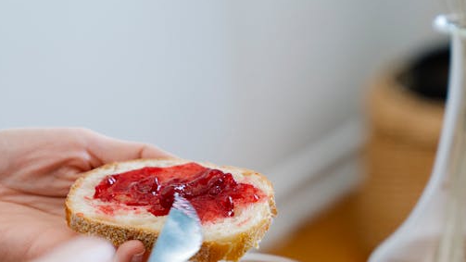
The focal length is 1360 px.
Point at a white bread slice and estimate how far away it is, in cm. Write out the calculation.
Pixel: (150, 225)
Opposite edges: (65, 205), (269, 223)
Apparent size = sqrt((269 - 65)**2 + (223 - 205)**2) = 205 px
Actual size ~ 11.0 cm
Distance from the camera = focal length * actual size / apparent size = 1360 * 11.0 / 205 = 73.0 cm
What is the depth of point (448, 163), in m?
0.813
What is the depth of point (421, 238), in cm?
82.9
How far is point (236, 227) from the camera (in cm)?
72.0
